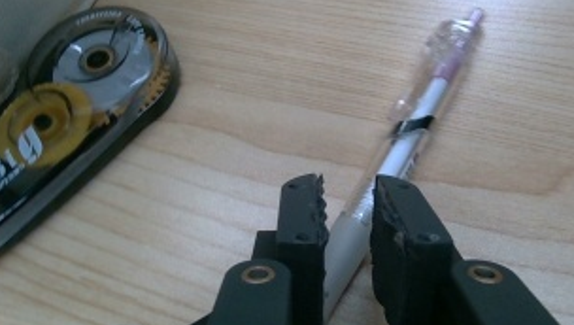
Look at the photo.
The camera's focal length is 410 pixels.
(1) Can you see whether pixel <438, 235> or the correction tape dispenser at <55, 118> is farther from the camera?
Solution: the correction tape dispenser at <55, 118>
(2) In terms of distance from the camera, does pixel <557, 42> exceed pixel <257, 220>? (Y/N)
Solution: Y
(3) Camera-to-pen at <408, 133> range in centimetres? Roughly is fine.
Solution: 13 cm
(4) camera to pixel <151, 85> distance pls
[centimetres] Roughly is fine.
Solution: 14 cm
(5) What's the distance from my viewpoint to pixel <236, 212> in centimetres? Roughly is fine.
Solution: 13 cm
